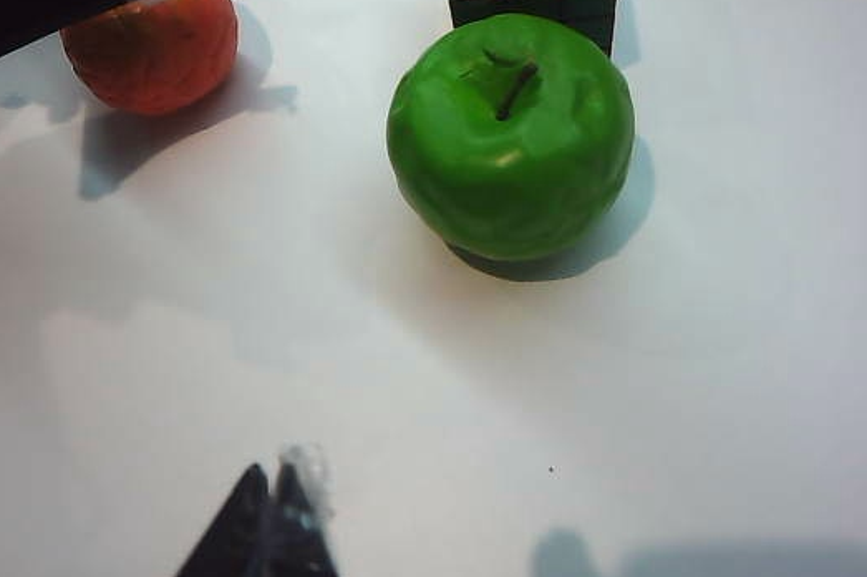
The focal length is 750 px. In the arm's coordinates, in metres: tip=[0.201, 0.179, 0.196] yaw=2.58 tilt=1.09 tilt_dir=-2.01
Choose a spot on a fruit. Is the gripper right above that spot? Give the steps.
Fruit: pixel (150, 55)
Going straight down, the gripper lands at: (444, 567)
Gap right in the picture ≈ -0.099 m
Gap up in the picture ≈ 0.173 m
Picture right, in the arm's axes = (cos(yaw), sin(yaw)) = (cos(2.58), sin(2.58)) = (-0.846, 0.533)
Picture up, in the arm's axes = (-sin(yaw), cos(yaw)) = (-0.533, -0.846)
Move = gap right * picture right + gap up * picture up = -0.099 * (-0.846, 0.533) + 0.173 * (-0.533, -0.846) = (-0.008, -0.199) m
New position = tip + move = (0.201, 0.179) + (-0.008, -0.199) = (0.193, -0.020) m
Distance to move = sqrt((-0.008)^2 + (-0.199)^2) = 0.199 m
Lined up (within 0.02 m)? 0.199 >= 0.02, so no
